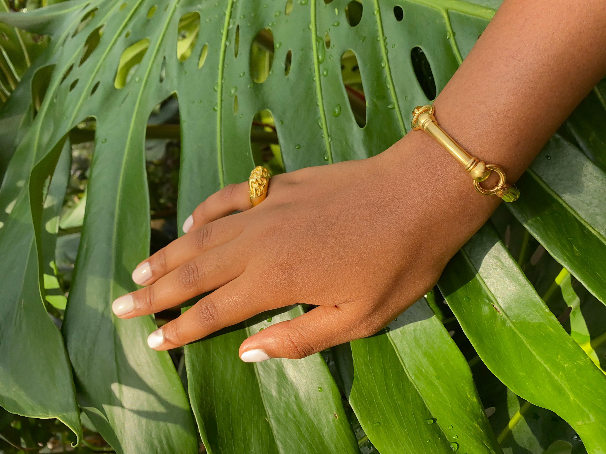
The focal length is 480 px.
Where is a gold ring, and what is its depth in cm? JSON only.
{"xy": [258, 184], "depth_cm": 24.1}
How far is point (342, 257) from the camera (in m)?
0.20
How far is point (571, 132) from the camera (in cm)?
20.8
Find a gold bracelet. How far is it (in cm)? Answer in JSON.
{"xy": [463, 156], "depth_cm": 19.2}
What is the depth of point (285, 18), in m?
0.27
